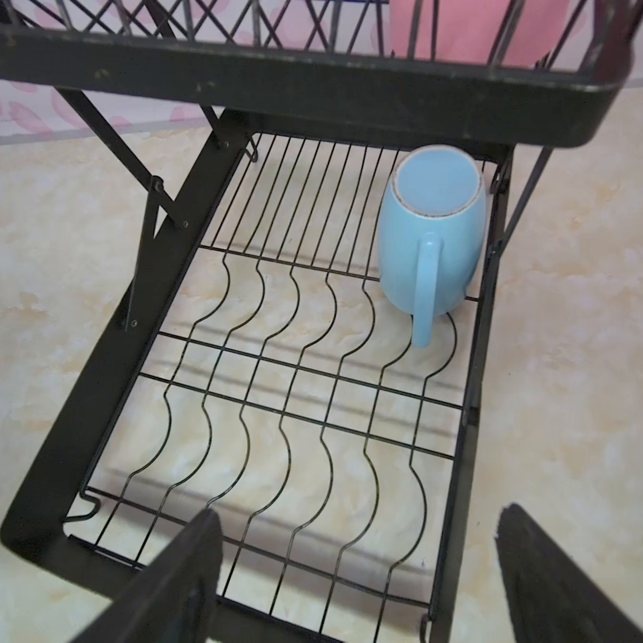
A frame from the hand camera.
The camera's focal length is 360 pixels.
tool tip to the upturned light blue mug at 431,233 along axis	6.4 in
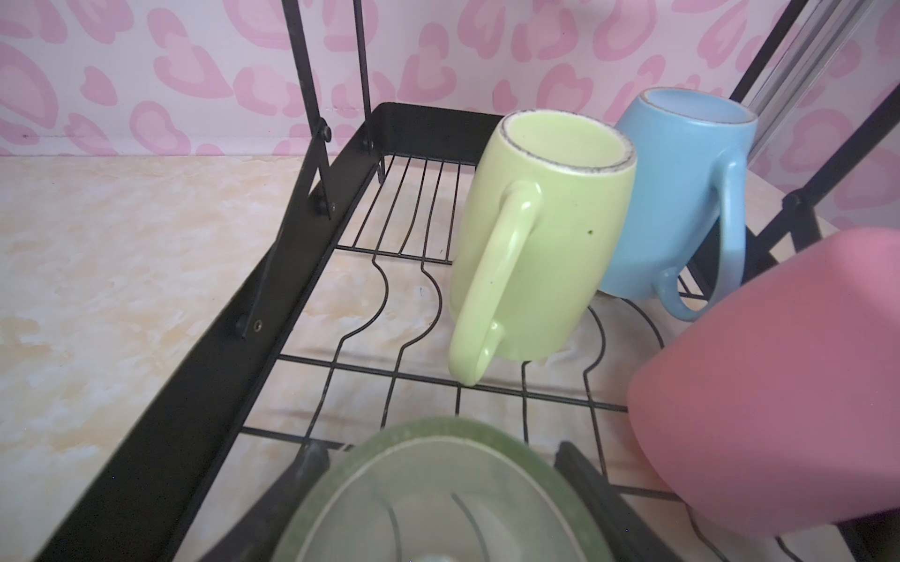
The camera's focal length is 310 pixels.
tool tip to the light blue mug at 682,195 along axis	4.2 in
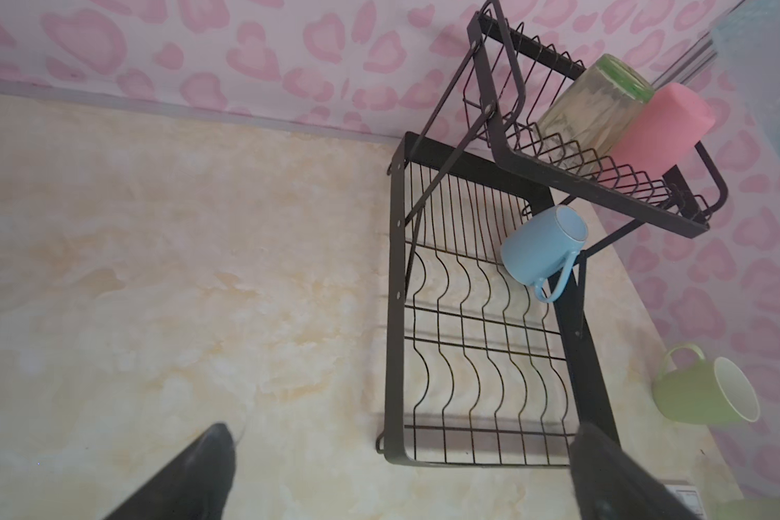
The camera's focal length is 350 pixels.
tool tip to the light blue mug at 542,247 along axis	14.5 in
